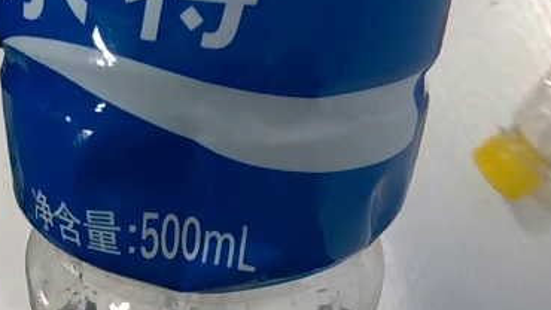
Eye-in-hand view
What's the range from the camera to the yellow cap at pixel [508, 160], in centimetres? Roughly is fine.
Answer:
about 27 centimetres
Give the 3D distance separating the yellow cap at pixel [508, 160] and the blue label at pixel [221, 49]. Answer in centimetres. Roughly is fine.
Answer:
about 24 centimetres
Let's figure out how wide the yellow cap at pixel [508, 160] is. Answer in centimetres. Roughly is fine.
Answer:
about 3 centimetres
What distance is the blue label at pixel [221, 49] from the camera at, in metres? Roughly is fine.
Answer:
about 0.07 metres
